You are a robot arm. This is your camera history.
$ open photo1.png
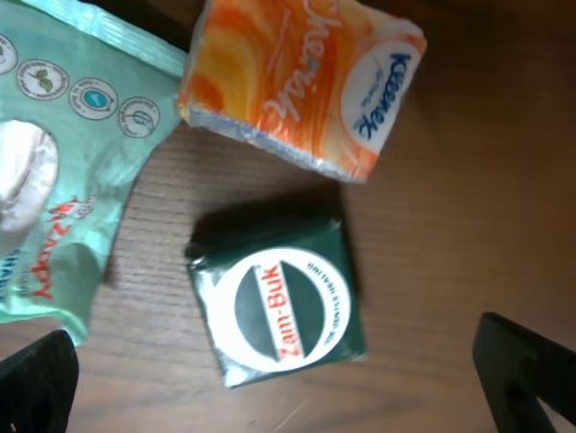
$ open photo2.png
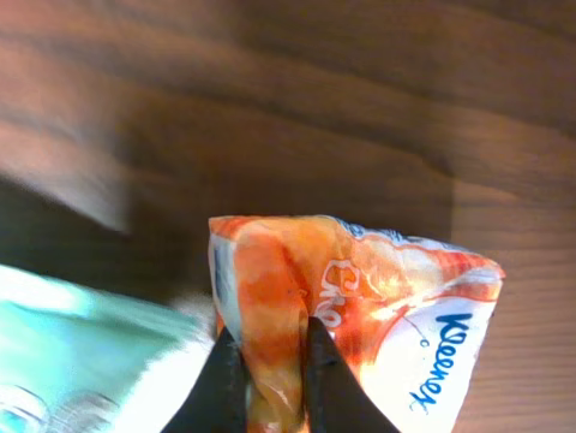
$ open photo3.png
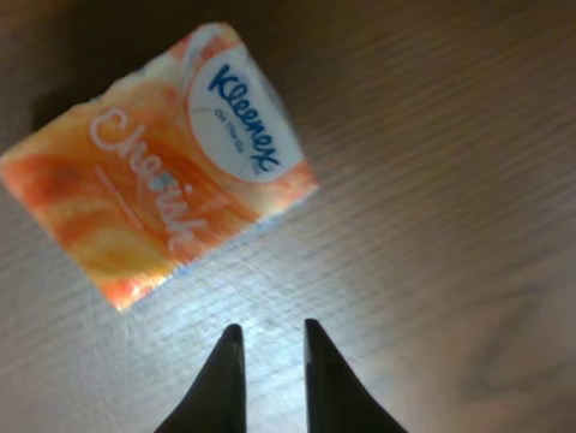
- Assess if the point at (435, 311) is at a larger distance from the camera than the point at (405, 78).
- Yep
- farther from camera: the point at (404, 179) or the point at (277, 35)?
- The point at (404, 179)
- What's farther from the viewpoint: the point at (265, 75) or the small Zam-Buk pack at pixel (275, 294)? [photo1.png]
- The small Zam-Buk pack at pixel (275, 294)
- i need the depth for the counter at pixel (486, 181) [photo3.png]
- 168 mm
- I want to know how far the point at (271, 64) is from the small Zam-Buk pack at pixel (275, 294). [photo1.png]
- 84 mm
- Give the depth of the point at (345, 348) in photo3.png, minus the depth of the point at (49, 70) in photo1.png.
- 55 mm
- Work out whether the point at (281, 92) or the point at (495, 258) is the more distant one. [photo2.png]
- The point at (495, 258)
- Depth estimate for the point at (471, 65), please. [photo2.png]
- 110 mm
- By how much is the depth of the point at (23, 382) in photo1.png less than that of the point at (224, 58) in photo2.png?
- 24 mm
